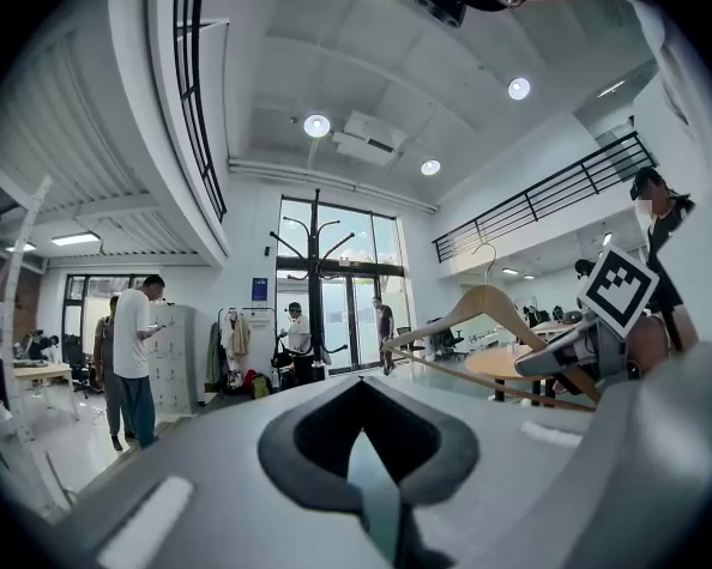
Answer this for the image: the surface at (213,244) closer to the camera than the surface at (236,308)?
yep

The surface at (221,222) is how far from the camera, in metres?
3.12

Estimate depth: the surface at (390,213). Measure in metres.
5.19

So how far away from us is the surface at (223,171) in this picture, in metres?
2.95

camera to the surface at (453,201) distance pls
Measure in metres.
4.76

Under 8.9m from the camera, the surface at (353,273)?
yep

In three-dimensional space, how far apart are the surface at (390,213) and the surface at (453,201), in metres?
1.97

